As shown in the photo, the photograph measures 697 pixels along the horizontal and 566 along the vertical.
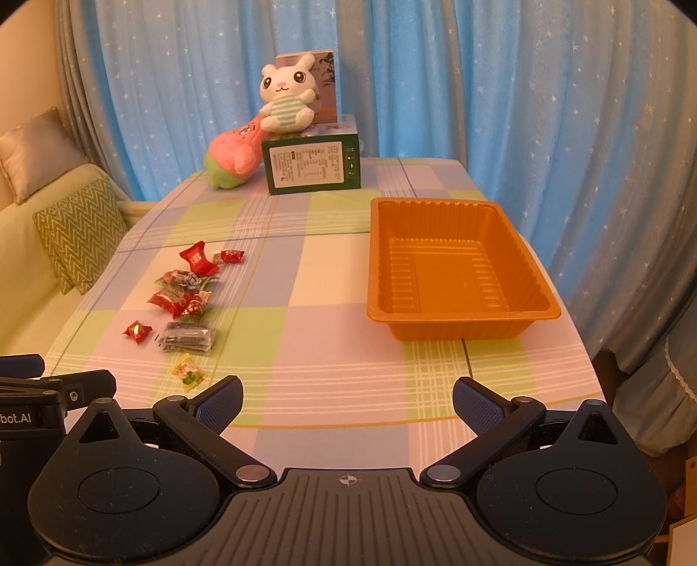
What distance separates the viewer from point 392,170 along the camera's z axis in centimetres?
76.3

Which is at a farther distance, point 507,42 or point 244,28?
point 244,28

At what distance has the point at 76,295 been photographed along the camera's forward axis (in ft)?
3.318

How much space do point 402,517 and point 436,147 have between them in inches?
39.42

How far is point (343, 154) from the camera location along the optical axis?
629 millimetres

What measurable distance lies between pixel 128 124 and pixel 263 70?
3.108 ft

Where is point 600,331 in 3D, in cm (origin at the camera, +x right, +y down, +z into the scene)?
(98.8, 11.5, 98.9)

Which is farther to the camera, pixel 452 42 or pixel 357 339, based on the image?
pixel 452 42

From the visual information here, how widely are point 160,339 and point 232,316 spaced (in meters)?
0.104

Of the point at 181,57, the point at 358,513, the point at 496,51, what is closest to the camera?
the point at 358,513

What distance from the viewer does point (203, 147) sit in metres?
1.075

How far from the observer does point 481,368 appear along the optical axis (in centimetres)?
33.9

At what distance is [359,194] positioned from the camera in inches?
26.01

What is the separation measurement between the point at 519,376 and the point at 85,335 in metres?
0.621

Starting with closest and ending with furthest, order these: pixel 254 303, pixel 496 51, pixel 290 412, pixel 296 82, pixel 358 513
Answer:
pixel 358 513
pixel 290 412
pixel 254 303
pixel 296 82
pixel 496 51

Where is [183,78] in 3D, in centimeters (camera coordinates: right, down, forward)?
(-59.7, -81.8, 88.1)

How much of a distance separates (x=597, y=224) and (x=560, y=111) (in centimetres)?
41.7

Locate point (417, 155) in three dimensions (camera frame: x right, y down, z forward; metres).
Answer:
(0.220, -0.459, 0.938)

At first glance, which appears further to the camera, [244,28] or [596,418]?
[244,28]

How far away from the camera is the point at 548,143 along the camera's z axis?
70.8 cm

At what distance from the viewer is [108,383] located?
0.158 meters

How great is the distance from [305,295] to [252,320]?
0.261ft

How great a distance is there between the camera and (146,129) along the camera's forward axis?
1079 millimetres
